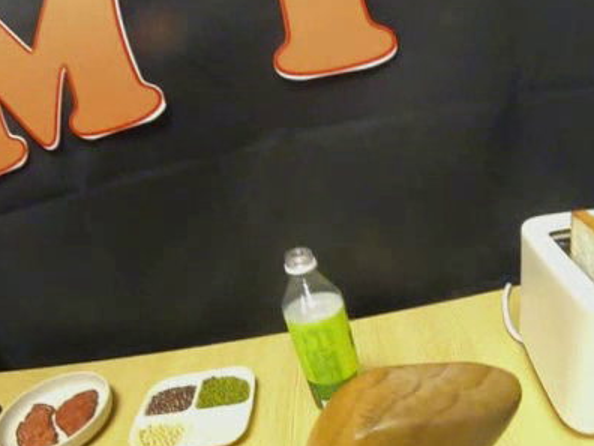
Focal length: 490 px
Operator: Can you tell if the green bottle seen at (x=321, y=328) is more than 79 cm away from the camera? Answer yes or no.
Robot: No
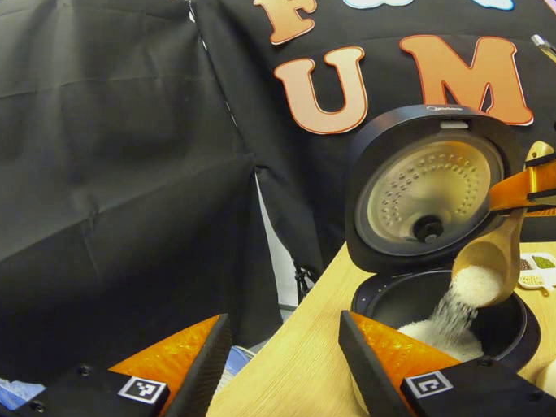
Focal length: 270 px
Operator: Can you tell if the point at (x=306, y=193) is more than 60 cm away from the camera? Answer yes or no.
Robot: Yes
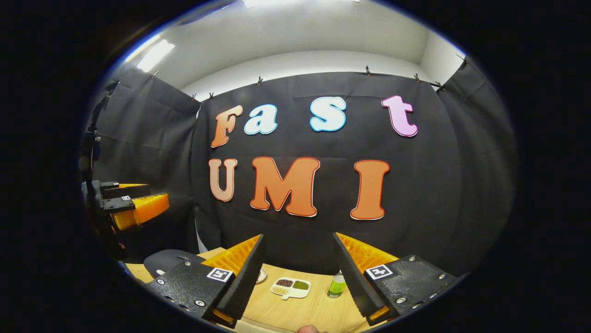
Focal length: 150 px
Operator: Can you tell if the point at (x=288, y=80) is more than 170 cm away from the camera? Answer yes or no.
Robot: No
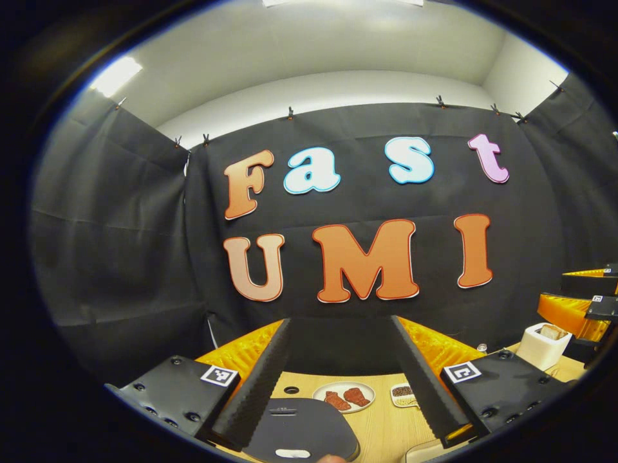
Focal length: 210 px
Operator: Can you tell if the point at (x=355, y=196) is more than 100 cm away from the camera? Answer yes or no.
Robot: No
